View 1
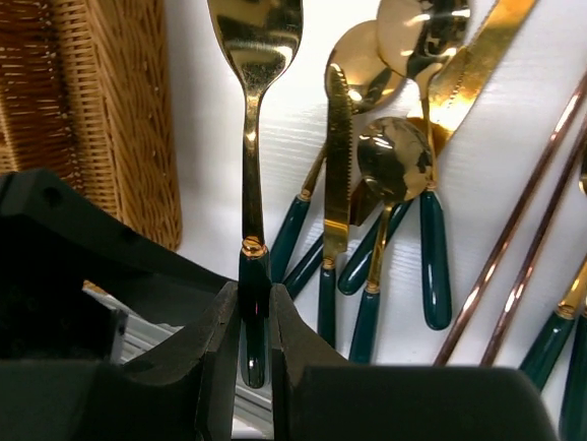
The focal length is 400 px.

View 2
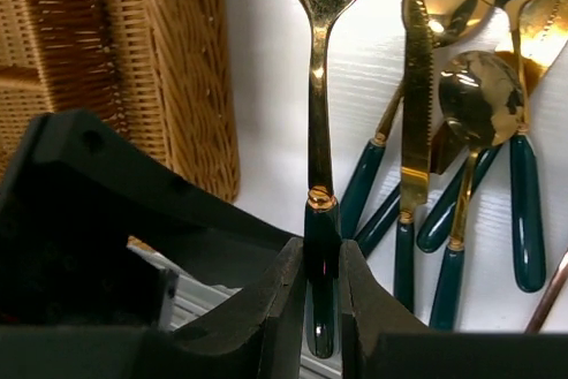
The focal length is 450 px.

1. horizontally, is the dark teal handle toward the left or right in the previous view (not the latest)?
right
